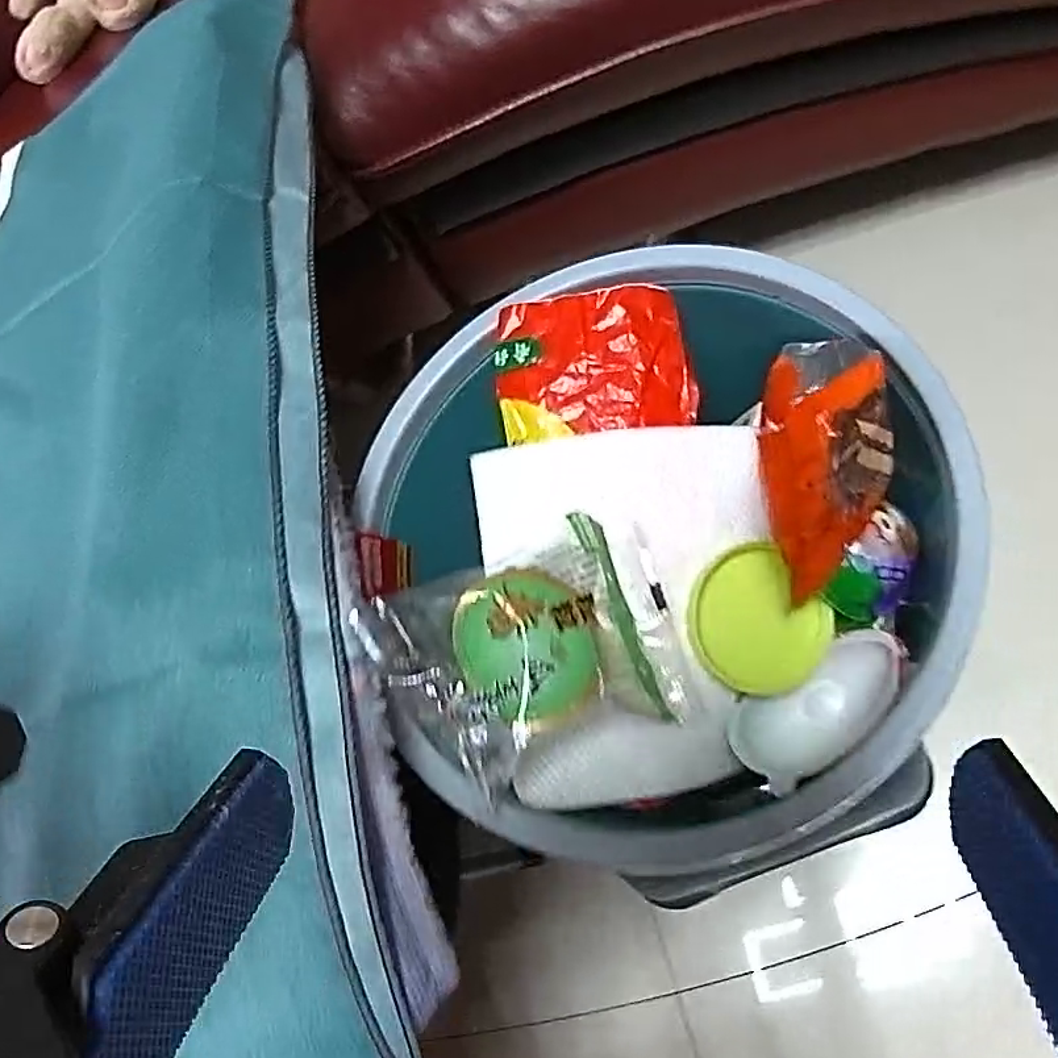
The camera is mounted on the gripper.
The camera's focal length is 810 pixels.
Do you have the white paper sheet in sight? Answer yes or no.
yes
Where in the image can you see an orange wrapper? Answer "None" if you can't see it.
[819, 459]
Give a pixel on a blue-rimmed trash bin, and its distance along the optical axis in millimetres. Answer "None" if you can't see it.
[965, 524], 247 mm
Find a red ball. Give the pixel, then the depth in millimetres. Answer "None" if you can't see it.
None
